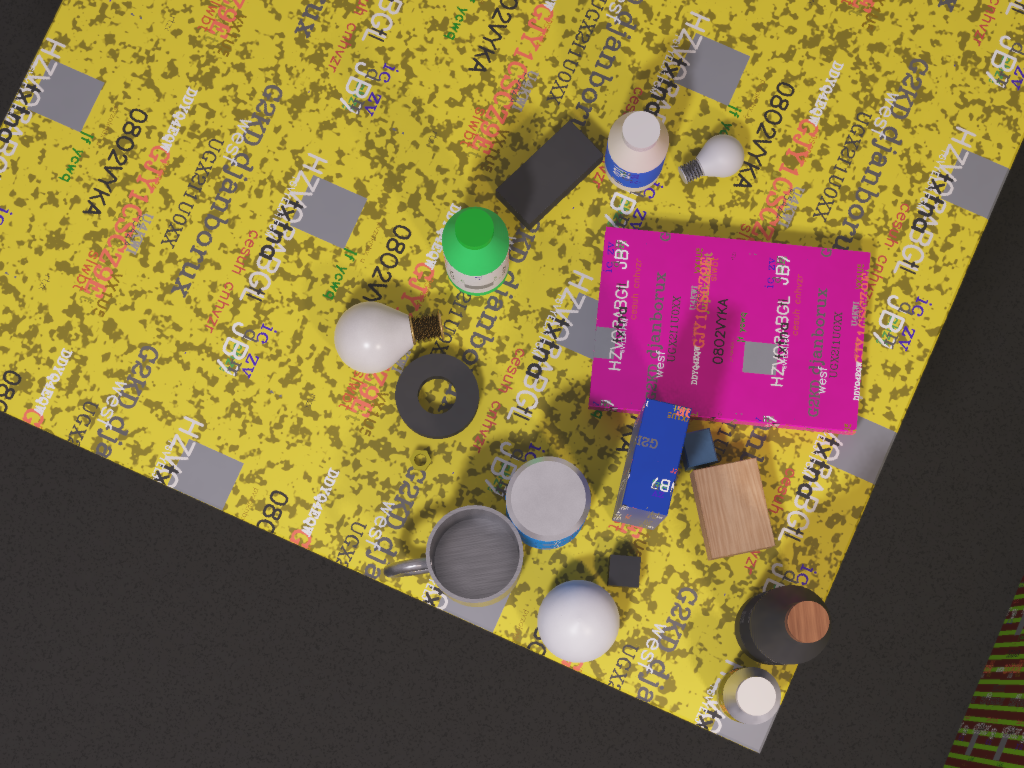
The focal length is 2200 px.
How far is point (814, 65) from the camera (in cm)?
186.9
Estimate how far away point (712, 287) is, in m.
1.821
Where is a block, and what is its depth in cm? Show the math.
Position in the image: (549, 175)
Edge pixels: (511, 211), (587, 139)
Size in pixels = √((587 - 511)² + (211 - 139)²) = 105 px
Physical size ≈ 8.8 cm
Distance from the camera = focal length × physical size / size in pixels = 2200 × 8.8 / 105 = 184.4 cm
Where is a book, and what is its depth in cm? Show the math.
Position in the image: (731, 330)
Edge pixels: (597, 318), (862, 343)
Size in pixels = √((862 - 597)² + (343 - 318)²) = 266 px
Physical size ≈ 22.0 cm
Distance from the camera = focal length × physical size / size in pixels = 2200 × 22.0 / 266 = 182.0 cm
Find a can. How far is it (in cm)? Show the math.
Position in the image: (548, 502)
Edge pixels: (548, 456), (548, 548)
Size in pixels = 548 - 456 = 92 px
Physical size ≈ 7.3 cm
Distance from the camera = focal length × physical size / size in pixels = 2200 × 7.3 / 92 = 174.6 cm
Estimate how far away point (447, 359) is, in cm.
181.7
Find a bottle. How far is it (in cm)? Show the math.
Position in the image: (476, 250)
Edge pixels: (443, 251), (508, 251)
Size in pixels = 508 - 443 = 65 px
Physical size ≈ 5.1 cm
Distance from the camera = focal length × physical size / size in pixels = 2200 × 5.1 / 65 = 172.6 cm
